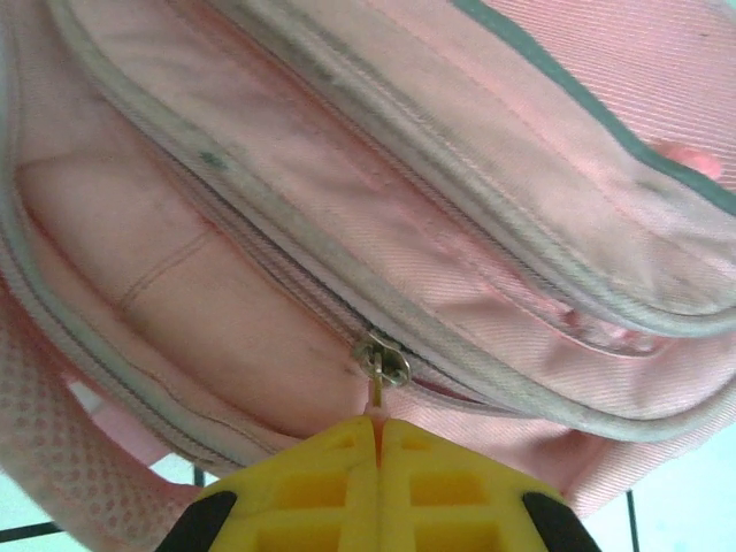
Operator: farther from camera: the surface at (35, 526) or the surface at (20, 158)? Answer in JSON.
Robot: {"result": "surface at (35, 526)"}
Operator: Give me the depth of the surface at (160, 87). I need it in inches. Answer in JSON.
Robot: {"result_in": 4.4}
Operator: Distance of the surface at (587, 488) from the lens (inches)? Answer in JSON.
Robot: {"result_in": 5.4}
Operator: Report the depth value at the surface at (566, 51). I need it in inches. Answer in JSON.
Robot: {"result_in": 6.1}
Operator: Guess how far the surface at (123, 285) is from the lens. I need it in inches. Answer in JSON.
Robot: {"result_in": 4.7}
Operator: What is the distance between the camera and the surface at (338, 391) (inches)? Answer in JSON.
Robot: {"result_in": 4.9}
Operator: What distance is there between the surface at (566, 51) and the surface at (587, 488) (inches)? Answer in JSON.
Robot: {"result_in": 5.7}
